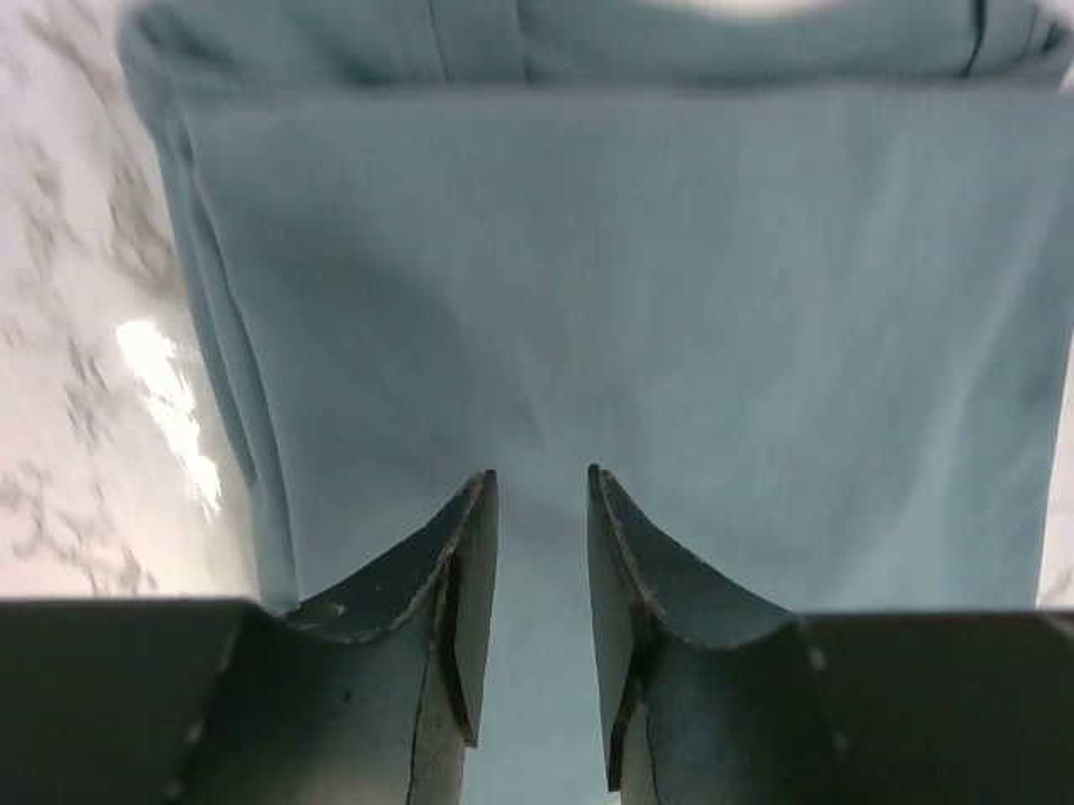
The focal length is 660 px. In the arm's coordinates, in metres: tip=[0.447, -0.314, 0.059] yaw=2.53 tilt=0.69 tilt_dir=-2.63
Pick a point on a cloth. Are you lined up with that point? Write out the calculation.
Cloth: pixel (744, 267)
Where the gripper would land if lowered vertically: (506, 451)
Offset right in the image ≈ 0.068 m
Offset up in the image ≈ 0.046 m
Image right, in the arm's axes = (cos(yaw), sin(yaw)) = (cos(2.53), sin(2.53)) = (-0.819, 0.574)
Image up, in the arm's axes = (-sin(yaw), cos(yaw)) = (-0.574, -0.819)
Move = offset right * image right + offset up * image up = 0.068 * (-0.819, 0.574) + 0.046 * (-0.574, -0.819) = (-0.082, 0.001) m
Goal = tip + move = (0.447, -0.314) + (-0.082, 0.001) = (0.365, -0.313) m
Length of the move = sqrt((-0.082)^2 + 0.001^2) = 0.082 m
Lined up (within 0.02 m)? 0.082 >= 0.02, so no
